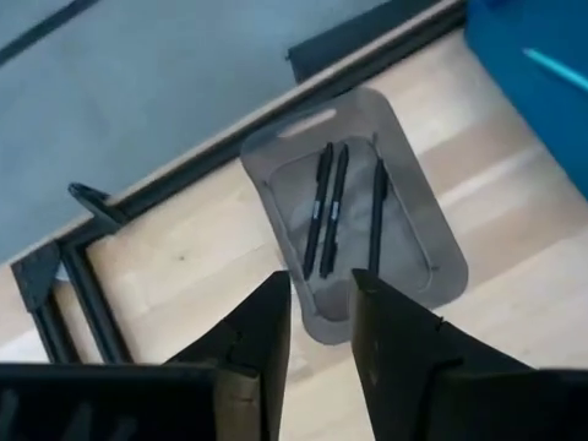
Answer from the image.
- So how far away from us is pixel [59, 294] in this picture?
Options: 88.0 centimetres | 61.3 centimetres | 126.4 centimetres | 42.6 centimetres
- 42.6 centimetres
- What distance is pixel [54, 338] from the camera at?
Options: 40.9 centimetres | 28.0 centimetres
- 40.9 centimetres
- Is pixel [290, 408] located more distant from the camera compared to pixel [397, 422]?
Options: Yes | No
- Yes
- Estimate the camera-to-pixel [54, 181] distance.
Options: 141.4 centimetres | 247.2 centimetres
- 141.4 centimetres
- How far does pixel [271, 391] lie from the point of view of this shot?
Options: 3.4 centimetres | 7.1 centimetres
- 7.1 centimetres
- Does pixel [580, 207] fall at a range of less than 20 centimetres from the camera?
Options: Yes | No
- No
